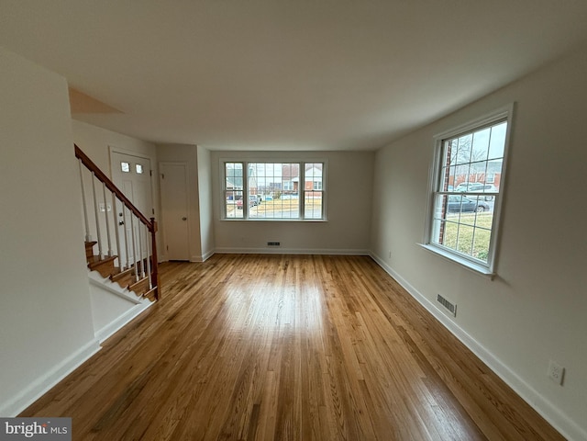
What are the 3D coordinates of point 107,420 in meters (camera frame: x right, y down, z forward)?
(-1.17, 1.26, 1.46)

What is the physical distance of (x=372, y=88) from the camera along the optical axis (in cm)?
193

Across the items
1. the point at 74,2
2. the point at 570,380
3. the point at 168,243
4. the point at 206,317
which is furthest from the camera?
the point at 168,243

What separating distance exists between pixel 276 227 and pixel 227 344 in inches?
132

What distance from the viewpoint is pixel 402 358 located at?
2027mm

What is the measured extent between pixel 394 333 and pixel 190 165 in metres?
4.40

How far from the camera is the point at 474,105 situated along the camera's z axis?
2.19 m

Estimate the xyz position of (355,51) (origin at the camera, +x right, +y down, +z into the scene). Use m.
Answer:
(0.38, -1.04, 1.44)

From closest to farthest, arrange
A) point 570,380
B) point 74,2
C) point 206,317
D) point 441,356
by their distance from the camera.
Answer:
point 74,2, point 570,380, point 441,356, point 206,317

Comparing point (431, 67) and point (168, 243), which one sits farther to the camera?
point (168, 243)

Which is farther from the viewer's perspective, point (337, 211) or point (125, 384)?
point (337, 211)

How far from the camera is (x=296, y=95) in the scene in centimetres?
208

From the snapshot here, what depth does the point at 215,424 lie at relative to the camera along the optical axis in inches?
56.9

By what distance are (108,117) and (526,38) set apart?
3819mm

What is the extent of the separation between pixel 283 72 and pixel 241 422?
2370mm

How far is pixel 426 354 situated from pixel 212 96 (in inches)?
120

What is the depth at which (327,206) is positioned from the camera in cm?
529

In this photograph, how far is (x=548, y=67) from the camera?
1.53 m

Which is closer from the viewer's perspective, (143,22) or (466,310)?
(143,22)

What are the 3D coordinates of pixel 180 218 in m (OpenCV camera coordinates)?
(-2.31, -0.05, 4.72)

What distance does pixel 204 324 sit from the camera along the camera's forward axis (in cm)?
254

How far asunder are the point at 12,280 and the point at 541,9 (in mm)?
3288

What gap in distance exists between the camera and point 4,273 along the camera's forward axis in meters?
1.44
